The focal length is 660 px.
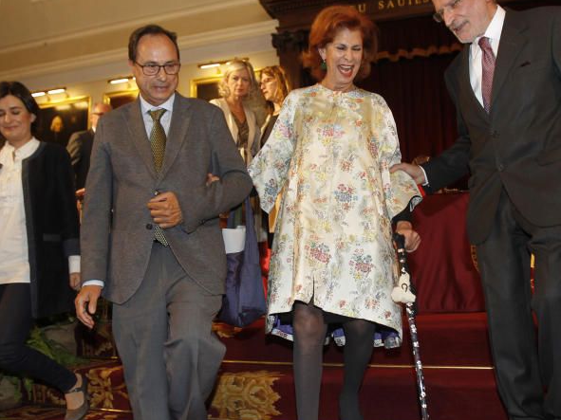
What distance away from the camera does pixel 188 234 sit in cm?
254

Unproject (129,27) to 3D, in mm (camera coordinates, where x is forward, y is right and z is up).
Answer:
(10103, -2252, 2737)

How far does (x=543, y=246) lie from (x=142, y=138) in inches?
61.0

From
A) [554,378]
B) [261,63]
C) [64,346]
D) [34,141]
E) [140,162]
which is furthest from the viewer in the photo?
[261,63]

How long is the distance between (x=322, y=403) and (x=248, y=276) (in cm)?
90

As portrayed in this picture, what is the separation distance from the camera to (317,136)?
2.59 metres

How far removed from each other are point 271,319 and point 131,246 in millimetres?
614

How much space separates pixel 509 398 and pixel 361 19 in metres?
1.56

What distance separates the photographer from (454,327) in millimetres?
3498

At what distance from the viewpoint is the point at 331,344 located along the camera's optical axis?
3568 millimetres

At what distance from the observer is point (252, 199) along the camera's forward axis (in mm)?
4998

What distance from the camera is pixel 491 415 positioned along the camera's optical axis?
283 cm

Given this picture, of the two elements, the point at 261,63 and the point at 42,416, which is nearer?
the point at 42,416

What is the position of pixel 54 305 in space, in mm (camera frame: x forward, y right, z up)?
(3196, -1077, -459)

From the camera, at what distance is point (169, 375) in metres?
2.46

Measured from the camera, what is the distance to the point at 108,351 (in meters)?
4.68

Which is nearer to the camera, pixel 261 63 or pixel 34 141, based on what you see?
pixel 34 141

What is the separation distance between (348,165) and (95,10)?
891cm

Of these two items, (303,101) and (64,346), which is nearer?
(303,101)

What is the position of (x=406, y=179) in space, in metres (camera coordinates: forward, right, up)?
(2.67, 0.51, 0.12)

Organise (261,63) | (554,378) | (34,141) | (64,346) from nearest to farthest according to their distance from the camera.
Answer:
(554,378), (34,141), (64,346), (261,63)

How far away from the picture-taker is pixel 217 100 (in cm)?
491

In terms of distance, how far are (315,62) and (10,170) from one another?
63.7 inches
